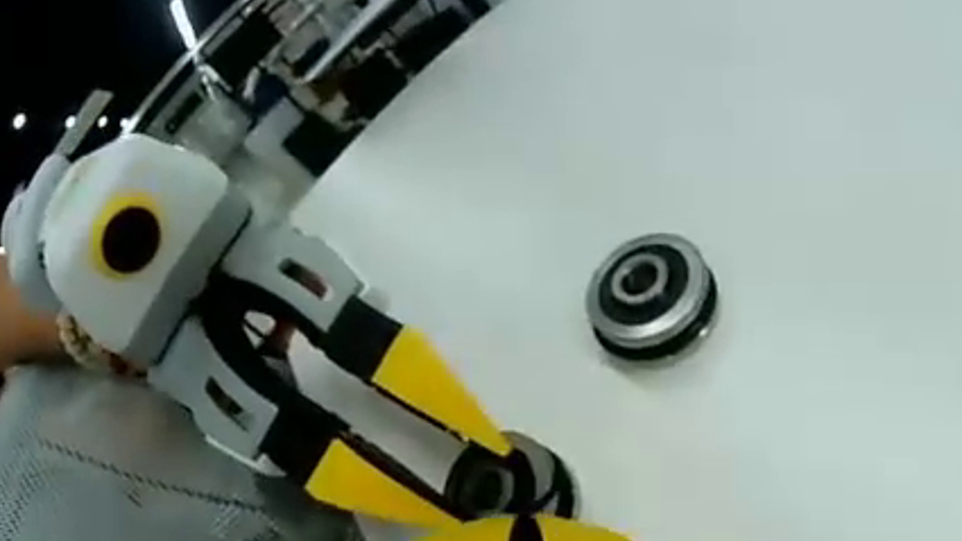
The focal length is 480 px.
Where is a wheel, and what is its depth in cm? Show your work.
Position in the image: (653, 293)
Edge pixels: (596, 334), (705, 261)
Size in the image = sqrt((705 - 596)^2 + (334 - 261)^2) = 131 px
Actual size: about 4.1 cm
Distance from the camera = focal length * actual size / size in the image = 480 * 4.1 / 131 = 15.0 cm
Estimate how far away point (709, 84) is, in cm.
22.4
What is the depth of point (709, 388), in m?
0.136
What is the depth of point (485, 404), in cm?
18.4
